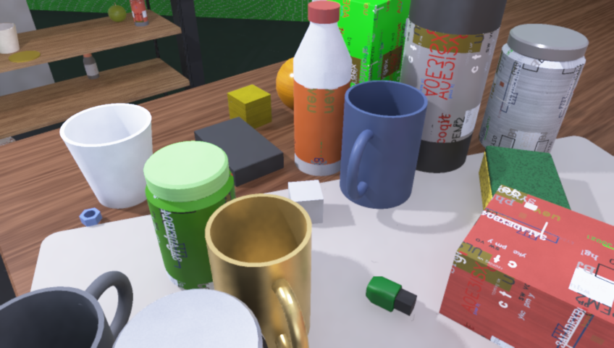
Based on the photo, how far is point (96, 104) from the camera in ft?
5.35

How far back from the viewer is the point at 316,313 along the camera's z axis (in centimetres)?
35.0

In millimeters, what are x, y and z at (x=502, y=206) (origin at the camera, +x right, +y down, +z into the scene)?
(151, 25, 348)

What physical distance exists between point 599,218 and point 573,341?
0.20 m

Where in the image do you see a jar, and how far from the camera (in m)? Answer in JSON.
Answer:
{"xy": [533, 87], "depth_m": 0.461}

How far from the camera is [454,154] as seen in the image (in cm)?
49.0

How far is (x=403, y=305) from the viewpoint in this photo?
1.116ft

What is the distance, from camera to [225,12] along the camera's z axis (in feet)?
10.33

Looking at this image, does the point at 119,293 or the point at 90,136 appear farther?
the point at 90,136

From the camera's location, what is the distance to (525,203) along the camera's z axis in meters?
0.35

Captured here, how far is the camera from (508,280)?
0.29 meters

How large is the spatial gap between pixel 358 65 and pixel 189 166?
27.0 centimetres

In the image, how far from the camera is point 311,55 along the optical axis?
42.7 centimetres

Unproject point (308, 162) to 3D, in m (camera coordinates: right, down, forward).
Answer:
(0.002, -0.013, 0.492)

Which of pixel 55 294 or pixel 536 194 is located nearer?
pixel 55 294

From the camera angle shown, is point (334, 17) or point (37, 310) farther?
point (334, 17)

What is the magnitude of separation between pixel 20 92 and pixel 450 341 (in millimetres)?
1872

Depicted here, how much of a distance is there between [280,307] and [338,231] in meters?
0.15

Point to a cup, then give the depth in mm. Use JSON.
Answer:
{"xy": [115, 159], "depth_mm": 411}
